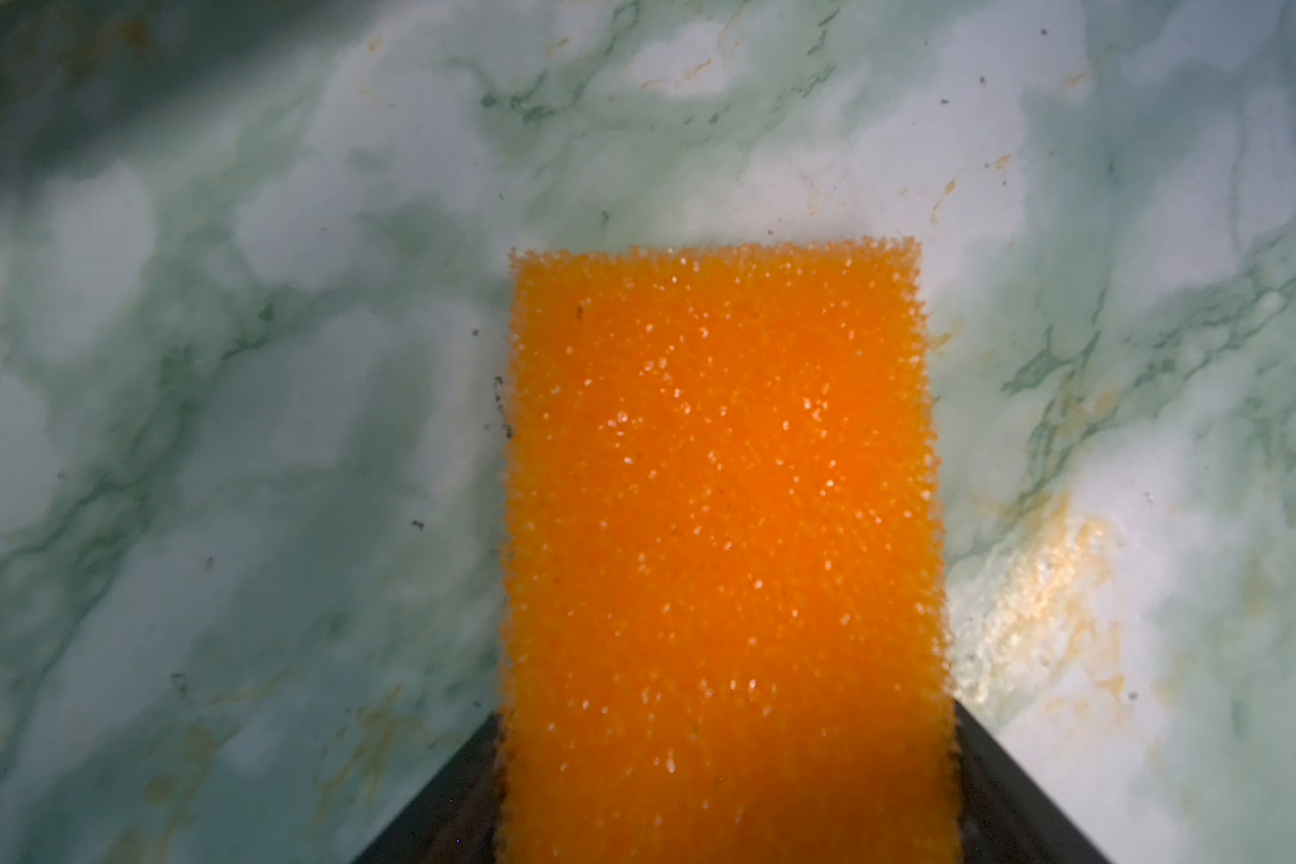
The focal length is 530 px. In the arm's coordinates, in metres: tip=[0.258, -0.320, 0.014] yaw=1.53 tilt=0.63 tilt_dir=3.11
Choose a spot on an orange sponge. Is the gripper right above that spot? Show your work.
Orange sponge: pixel (724, 554)
Going straight down, the gripper lands at: (723, 727)
Gap right in the picture ≈ 0.000 m
Gap up in the picture ≈ 0.029 m
Picture right, in the arm's axes = (cos(yaw), sin(yaw)) = (cos(1.53), sin(1.53)) = (0.041, 0.999)
Picture up, in the arm's axes = (-sin(yaw), cos(yaw)) = (-0.999, 0.041)
Move = gap right × picture right + gap up × picture up = 0.000 × (0.041, 0.999) + 0.029 × (-0.999, 0.041) = (-0.029, 0.001) m
Target = tip + move = (0.258, -0.320) + (-0.029, 0.001) = (0.229, -0.319) m
Length of the move = √((-0.029)² + 0.001²) = 0.029 m
Lined up (within 0.02 m)? 0.029 ≥ 0.02, so no
